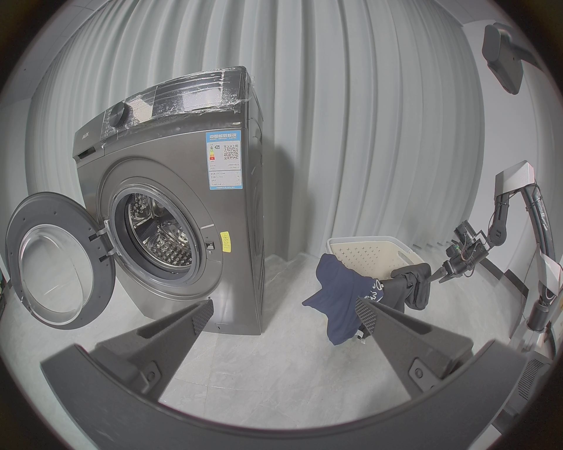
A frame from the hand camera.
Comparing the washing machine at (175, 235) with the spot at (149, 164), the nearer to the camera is the spot at (149, 164).
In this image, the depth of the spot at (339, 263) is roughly 46.9 cm.
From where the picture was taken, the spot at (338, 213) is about 98.4 cm away.
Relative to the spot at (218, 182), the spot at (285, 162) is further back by 50.6 cm.
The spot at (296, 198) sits 85.3 cm from the camera.
